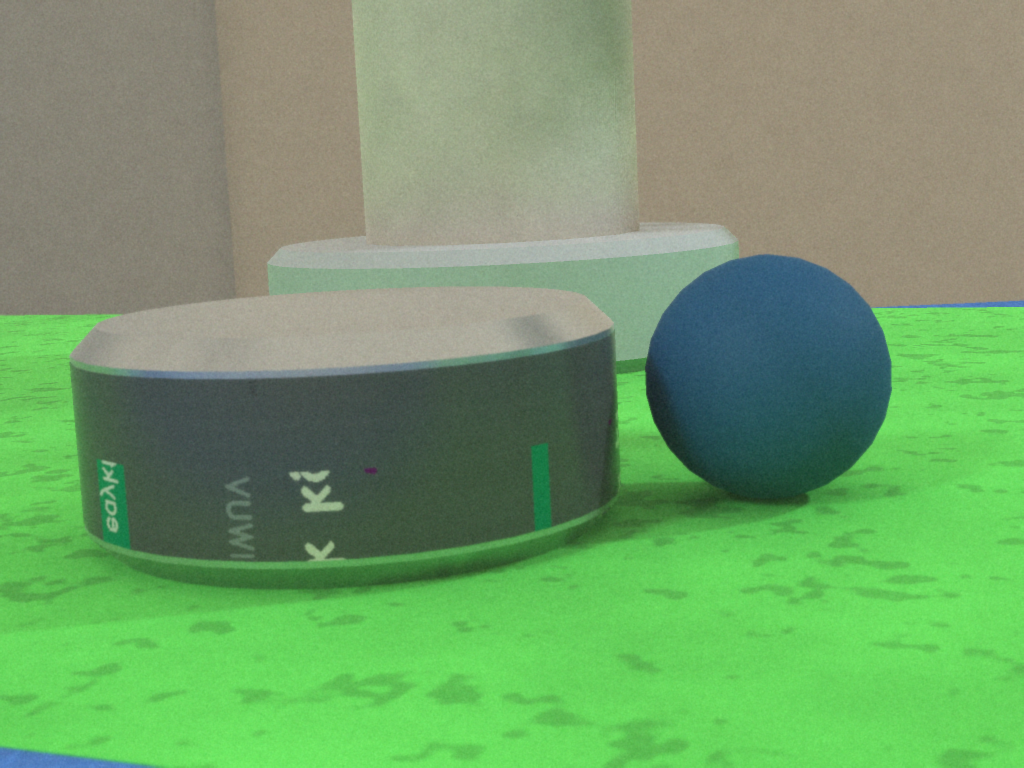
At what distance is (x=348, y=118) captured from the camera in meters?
4.337

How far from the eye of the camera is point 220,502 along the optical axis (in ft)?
0.691

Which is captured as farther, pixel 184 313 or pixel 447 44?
pixel 447 44

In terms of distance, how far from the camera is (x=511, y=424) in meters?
0.216

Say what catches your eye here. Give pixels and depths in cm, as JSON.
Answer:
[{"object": "ball", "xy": [768, 376], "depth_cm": 23.6}]

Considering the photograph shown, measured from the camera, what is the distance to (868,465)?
0.279 m

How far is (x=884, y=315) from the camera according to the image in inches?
20.52

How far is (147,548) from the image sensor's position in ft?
0.716

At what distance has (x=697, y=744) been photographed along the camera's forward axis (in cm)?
15.1

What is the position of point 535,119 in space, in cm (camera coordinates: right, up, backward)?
(0.6, 7.2, -42.3)

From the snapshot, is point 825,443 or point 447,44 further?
point 447,44

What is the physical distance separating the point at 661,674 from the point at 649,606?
1.04 inches

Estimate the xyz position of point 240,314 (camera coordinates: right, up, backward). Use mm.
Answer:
(-43, 11, -246)

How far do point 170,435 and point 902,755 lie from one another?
11.0 cm

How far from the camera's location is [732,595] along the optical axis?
0.661 ft

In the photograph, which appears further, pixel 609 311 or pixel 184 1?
pixel 184 1

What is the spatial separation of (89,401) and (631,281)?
20.6 centimetres

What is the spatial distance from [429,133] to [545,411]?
220 millimetres
